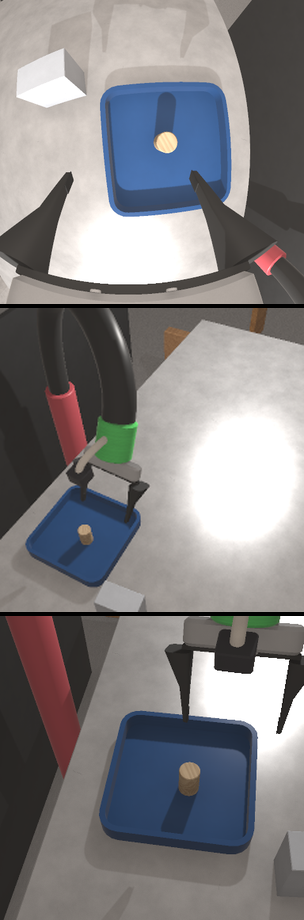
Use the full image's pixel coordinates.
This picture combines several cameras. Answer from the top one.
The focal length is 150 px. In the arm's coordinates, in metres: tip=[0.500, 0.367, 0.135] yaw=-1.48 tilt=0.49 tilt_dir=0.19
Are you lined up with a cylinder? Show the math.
Cylinder: at (165, 142)
Where the gripper would land: (134, 161)
Error right in the picture ≈ 0.042 m
Error up in the picture ≈ 0.029 m
Picture right, in the arm's axes = (cos(yaw), sin(yaw)) = (cos(-1.48), sin(-1.48)) = (0.091, -0.996)
Picture up, in the arm's axes = (-sin(yaw), cos(yaw)) = (0.996, 0.091)
Move = error right × picture right + error up × picture up = 0.042 × (0.091, -0.996) + 0.029 × (0.996, 0.091) = (0.033, -0.039) m
Target = tip + move = (0.500, 0.367) + (0.033, -0.039) = (0.533, 0.328) m
Distance to move = √(0.033² + (-0.039)²) = 0.051 m
Lined up (within 0.02 m)? 0.051 ≥ 0.02, so no
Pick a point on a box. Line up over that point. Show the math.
Box: at (51, 80)
Where the gripper would land: (134, 161)
Error right in the picture ≈ -0.099 m
Error up in the picture ≈ 0.109 m
Picture right, in the arm's axes = (cos(yaw), sin(yaw)) = (cos(-1.48), sin(-1.48)) = (0.091, -0.996)
Picture up, in the arm's axes = (-sin(yaw), cos(yaw)) = (0.996, 0.091)
Move = error right × picture right + error up × picture up = -0.099 × (0.091, -0.996) + 0.109 × (0.996, 0.091) = (0.100, 0.109) m
Target = tip + move = (0.500, 0.367) + (0.100, 0.109) = (0.600, 0.476) m
Distance to move = √(0.100² + 0.109²) = 0.148 m
Already lined up (within 0.02 m)? 0.148 ≥ 0.02, so no
